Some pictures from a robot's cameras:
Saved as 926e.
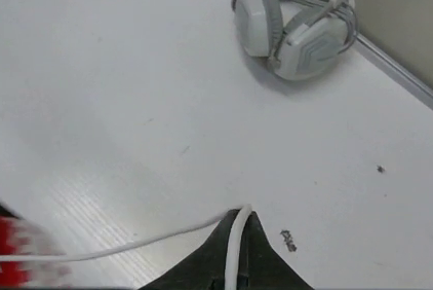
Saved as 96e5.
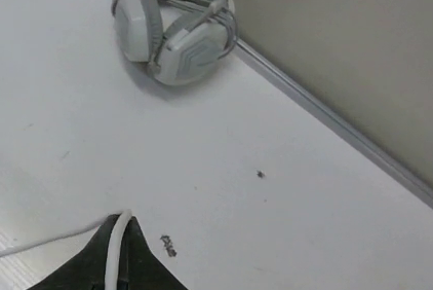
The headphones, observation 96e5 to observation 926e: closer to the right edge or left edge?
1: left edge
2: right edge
2
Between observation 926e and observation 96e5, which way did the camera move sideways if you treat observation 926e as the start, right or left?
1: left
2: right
2
